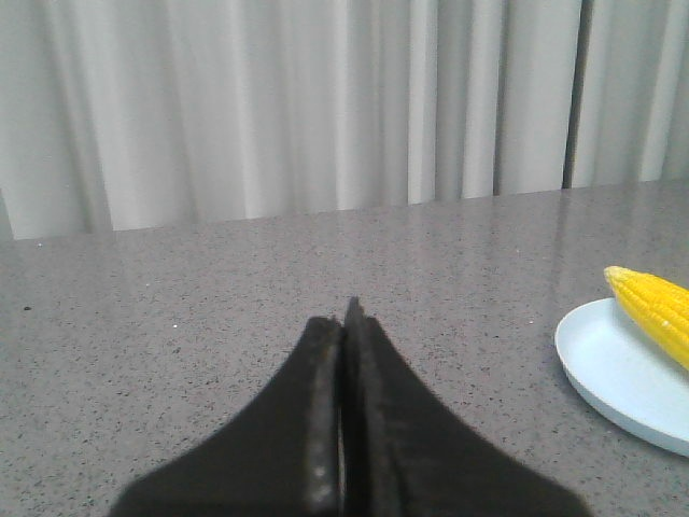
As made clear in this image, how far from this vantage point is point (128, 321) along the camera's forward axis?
1.651ft

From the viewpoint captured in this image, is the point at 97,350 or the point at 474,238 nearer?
the point at 97,350

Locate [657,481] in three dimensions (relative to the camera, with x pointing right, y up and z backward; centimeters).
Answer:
(18.0, -14.3, -30.7)

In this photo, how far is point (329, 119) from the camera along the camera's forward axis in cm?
74.2

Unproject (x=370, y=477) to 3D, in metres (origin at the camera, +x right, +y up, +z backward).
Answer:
(0.004, -0.035, -0.077)

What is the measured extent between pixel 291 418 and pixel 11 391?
42.8cm

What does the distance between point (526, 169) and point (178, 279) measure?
1.769ft

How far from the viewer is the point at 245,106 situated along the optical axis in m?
0.700

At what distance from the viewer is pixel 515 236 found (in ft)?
2.170

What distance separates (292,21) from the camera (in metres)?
0.698

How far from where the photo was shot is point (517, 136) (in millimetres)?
798

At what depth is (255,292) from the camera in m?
0.547

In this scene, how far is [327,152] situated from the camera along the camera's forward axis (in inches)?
29.96

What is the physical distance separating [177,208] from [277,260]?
0.219 m

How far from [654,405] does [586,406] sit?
4.4 centimetres

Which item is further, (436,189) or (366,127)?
(436,189)

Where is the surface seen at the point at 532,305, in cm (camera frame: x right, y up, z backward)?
(17.6, -6.7, -50.0)

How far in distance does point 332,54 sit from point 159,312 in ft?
1.326

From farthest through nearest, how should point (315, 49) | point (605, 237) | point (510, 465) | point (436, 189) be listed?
point (436, 189) > point (315, 49) > point (605, 237) > point (510, 465)

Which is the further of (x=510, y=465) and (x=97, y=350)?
(x=97, y=350)

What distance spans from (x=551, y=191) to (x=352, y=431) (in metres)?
0.803

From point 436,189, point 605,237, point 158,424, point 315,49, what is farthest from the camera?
point 436,189

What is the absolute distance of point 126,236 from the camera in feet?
2.344
